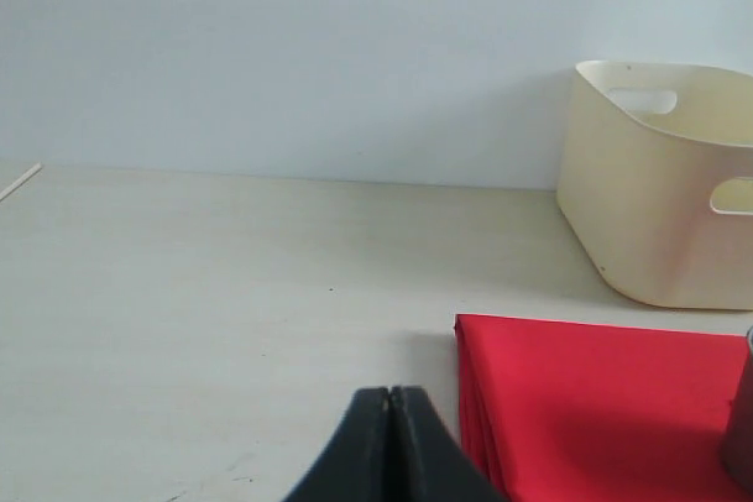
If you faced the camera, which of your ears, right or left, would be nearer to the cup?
Left.

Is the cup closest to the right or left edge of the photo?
Right.

